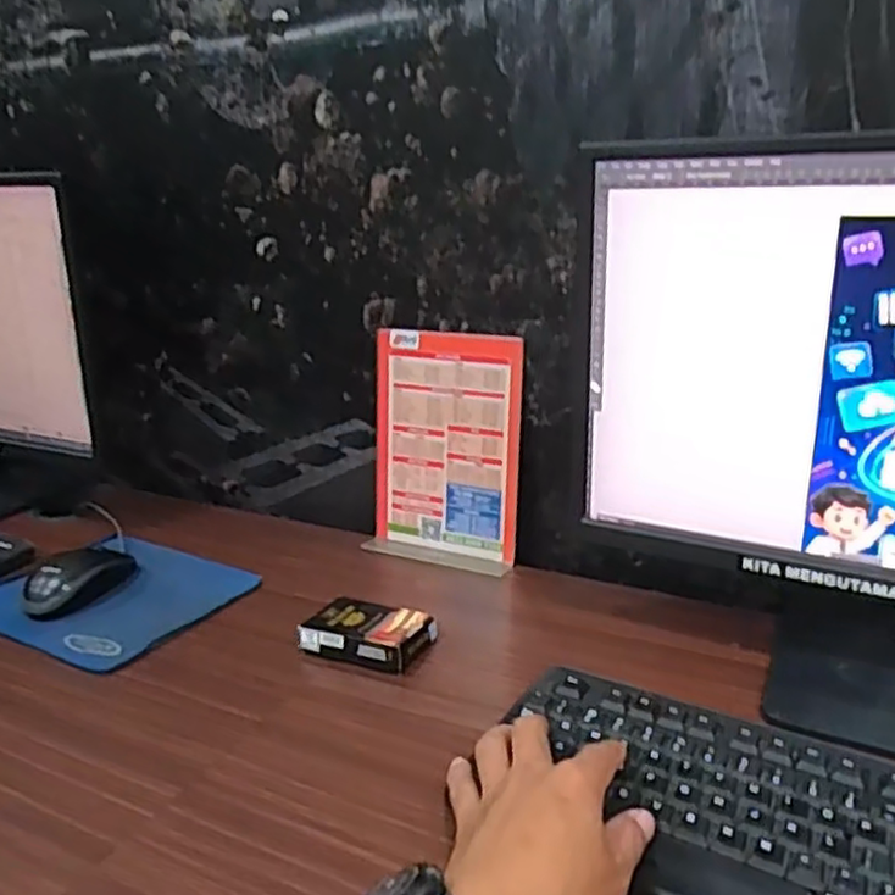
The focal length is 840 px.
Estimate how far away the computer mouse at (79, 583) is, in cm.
73.7
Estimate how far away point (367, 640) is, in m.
0.639
